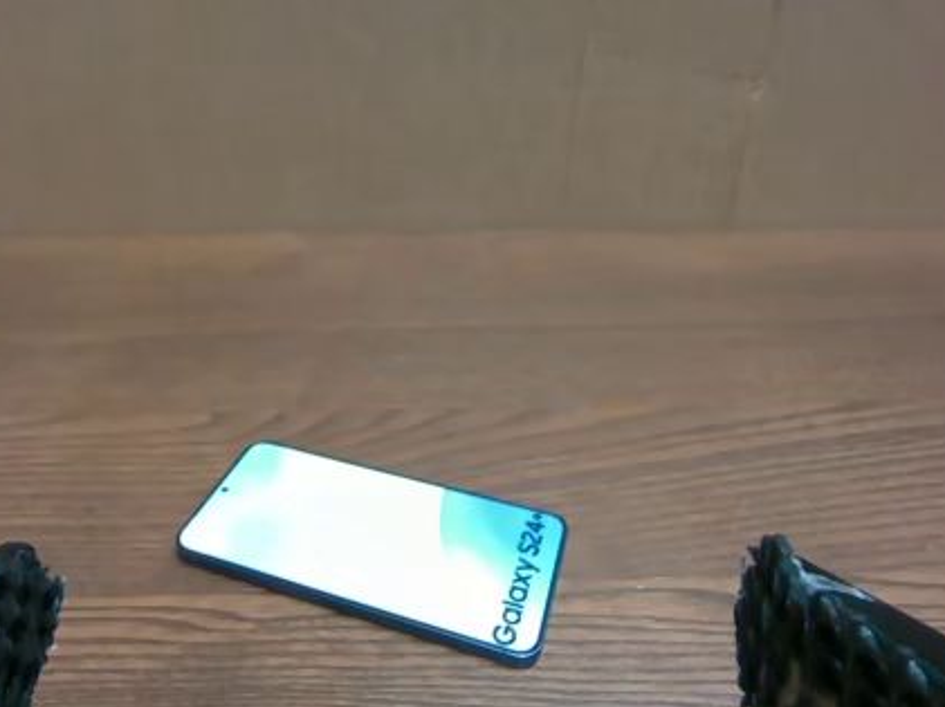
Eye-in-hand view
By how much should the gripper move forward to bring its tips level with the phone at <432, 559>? 158 millimetres.
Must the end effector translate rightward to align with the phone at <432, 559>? yes
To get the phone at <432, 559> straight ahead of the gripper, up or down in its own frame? Down.
